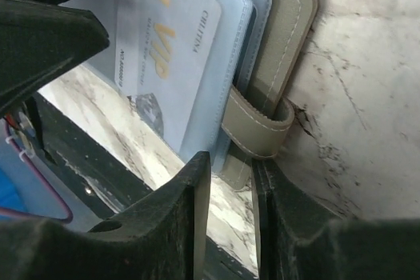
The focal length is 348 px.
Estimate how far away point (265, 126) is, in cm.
12.1
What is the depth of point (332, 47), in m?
0.106
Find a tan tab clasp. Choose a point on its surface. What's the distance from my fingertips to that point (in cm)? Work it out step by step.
Where the fingertips would meet: pixel (232, 158), depth ≈ 14.9 cm
Tan tab clasp: pixel (258, 130), depth ≈ 12.3 cm
Forward = object depth − fingertip depth = 12.3 − 14.9 = -2.6 cm
Right of the fingertips ≈ 1.1 cm
Down from the fingertips ≈ -1.3 cm
Total distance = √(forward² + right² + down²) = √((-2.6)² + 1.1² + (-1.3)²) = 3.1 cm
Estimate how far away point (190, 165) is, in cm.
12.2
